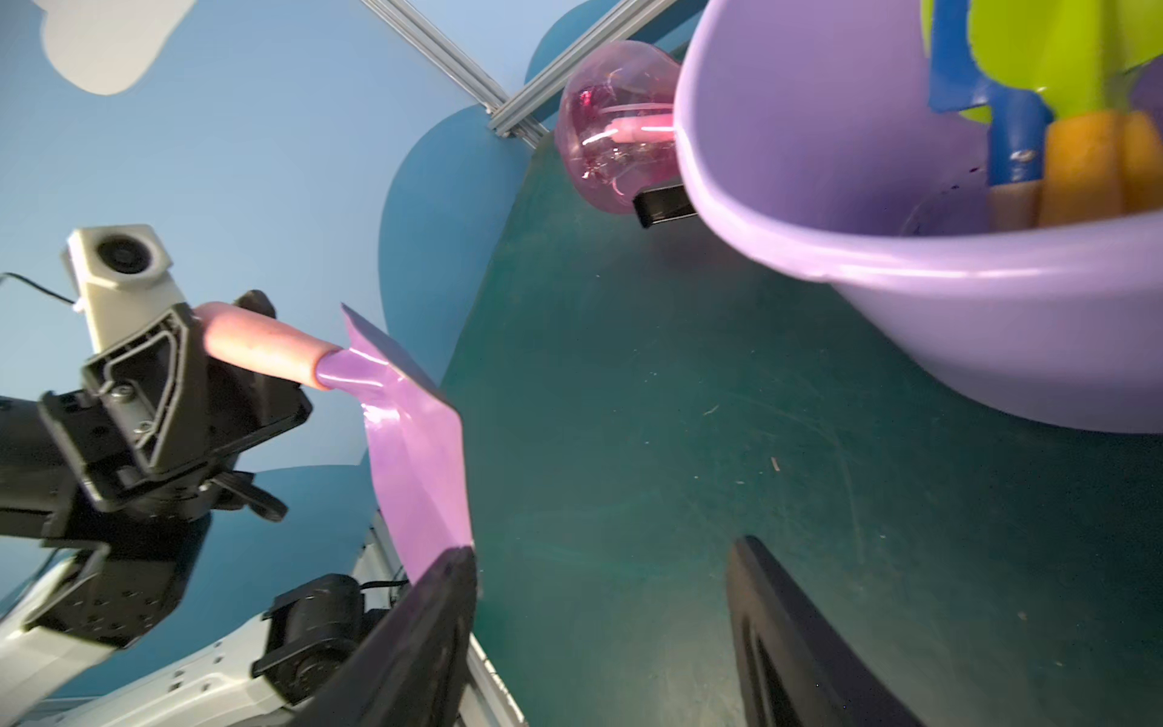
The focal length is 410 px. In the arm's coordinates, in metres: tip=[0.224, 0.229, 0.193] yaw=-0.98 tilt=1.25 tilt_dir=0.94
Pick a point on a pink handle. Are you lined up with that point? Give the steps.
Pink handle: pixel (248, 339)
Going straight down, the gripper lands at: (861, 633)
Gap right in the picture ~ -0.150 m
Gap up in the picture ~ 0.103 m
Picture right, in the arm's axes = (cos(yaw), sin(yaw)) = (cos(-0.98), sin(-0.98)) = (0.557, -0.830)
Picture up, in the arm's axes = (-sin(yaw), cos(yaw)) = (0.830, 0.557)
Move = gap right * picture right + gap up * picture up = -0.150 * (0.557, -0.830) + 0.103 * (0.830, 0.557) = (0.002, 0.182) m
New position = tip + move = (0.224, 0.229) + (0.002, 0.182) = (0.226, 0.411) m
Distance to move = sqrt(0.002**2 + 0.182**2) = 0.182 m
Lined up (within 0.02 m)? 0.182 >= 0.02, so no
